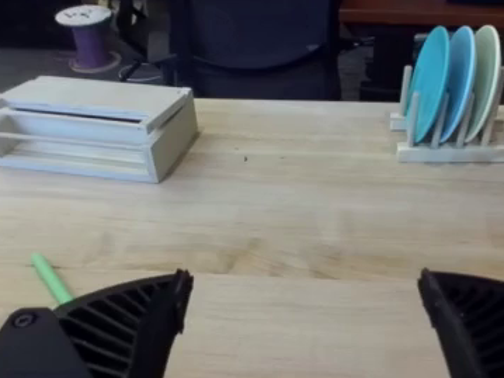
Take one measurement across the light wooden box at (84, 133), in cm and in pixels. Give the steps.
True size ~ 10.1 cm
Endpoints: (81, 174), (90, 80)
Apparent size = sqrt((90 - 81)**2 + (174 - 80)**2) = 94 px
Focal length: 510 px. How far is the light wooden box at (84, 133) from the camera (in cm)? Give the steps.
Depth = focal length * true size / apparent size = 510 * 10.1 / 94 = 54.8 cm
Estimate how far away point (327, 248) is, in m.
0.427
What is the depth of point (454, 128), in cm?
49.4
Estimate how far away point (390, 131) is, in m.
0.573
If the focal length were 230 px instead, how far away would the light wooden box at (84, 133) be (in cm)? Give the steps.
Depth = focal length * true size / apparent size = 230 * 10.1 / 94 = 24.7 cm
